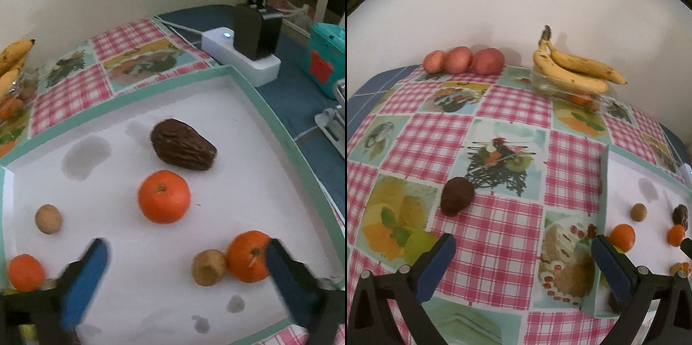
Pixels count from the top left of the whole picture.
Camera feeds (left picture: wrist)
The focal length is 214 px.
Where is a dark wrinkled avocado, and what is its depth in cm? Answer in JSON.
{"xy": [182, 149], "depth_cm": 16.3}
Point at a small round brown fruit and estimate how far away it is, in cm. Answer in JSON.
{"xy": [48, 218], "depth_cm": 15.3}
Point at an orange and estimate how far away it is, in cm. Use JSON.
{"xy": [249, 255], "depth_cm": 12.5}
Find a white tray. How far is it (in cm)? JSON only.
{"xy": [286, 140], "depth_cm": 16.2}
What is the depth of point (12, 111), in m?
0.241
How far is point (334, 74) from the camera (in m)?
0.186
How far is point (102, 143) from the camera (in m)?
0.202
